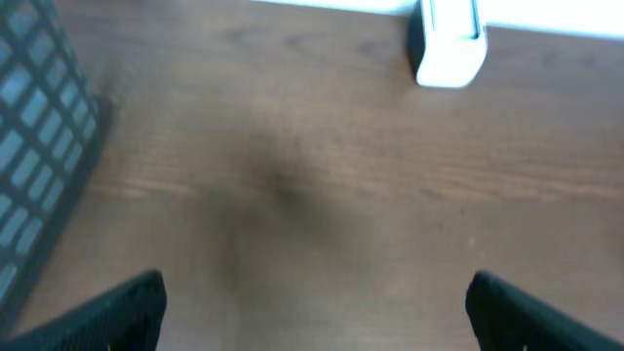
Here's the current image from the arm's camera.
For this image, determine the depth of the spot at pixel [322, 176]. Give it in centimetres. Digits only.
37
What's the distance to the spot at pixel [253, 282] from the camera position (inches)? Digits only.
12
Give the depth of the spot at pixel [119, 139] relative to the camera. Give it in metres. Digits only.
0.35
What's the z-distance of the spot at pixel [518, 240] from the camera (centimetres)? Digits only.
37
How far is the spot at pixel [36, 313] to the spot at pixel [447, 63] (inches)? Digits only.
21
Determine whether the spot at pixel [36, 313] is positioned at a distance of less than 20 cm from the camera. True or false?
False
